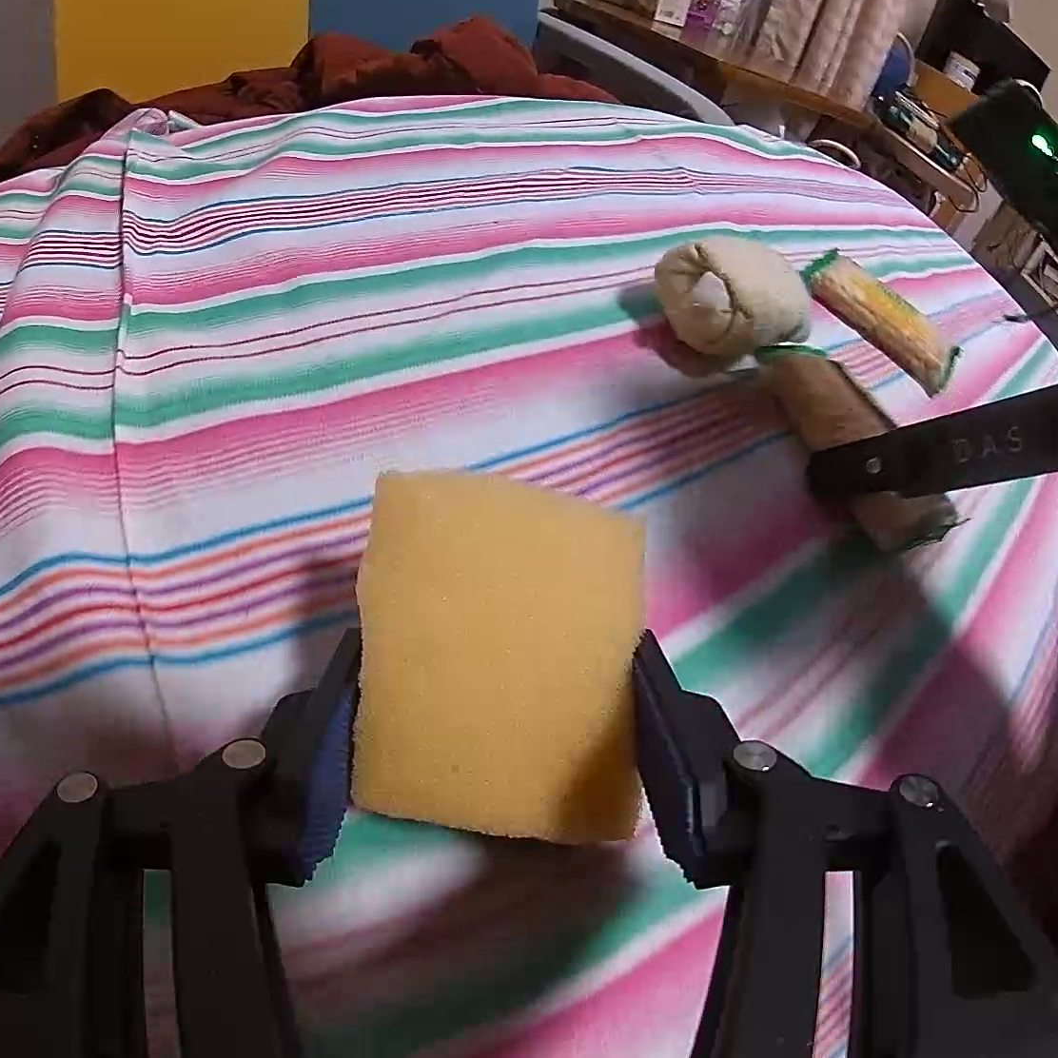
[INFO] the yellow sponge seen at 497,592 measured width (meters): 0.05
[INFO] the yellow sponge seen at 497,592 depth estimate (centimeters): 10
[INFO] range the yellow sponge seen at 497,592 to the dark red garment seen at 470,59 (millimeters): 442
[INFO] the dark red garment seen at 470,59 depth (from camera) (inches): 15
